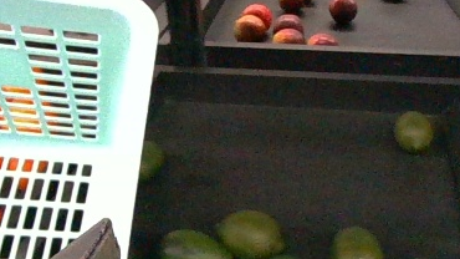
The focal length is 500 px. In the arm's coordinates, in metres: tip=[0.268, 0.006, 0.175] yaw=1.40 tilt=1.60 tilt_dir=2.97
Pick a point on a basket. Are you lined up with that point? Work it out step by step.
Basket: pixel (11, 82)
Where the gripper would land if lowered straight down: below the image
Error right in the image: about -0.226 m
Error up in the image: about 0.296 m
Image right, in the arm's axes = (cos(yaw), sin(yaw)) = (cos(1.40), sin(1.40)) = (0.170, 0.985)
Image up, in the arm's axes = (-sin(yaw), cos(yaw)) = (-0.985, 0.170)
Move = error right * image right + error up * image up = -0.226 * (0.170, 0.985) + 0.296 * (-0.985, 0.170) = (-0.330, -0.172) m
Target = tip + move = (0.268, 0.006) + (-0.330, -0.172) = (-0.062, -0.166) m
Distance to move = sqrt((-0.330)^2 + (-0.172)^2) = 0.372 m
Lined up (within 0.02 m)? 0.372 >= 0.02, so no
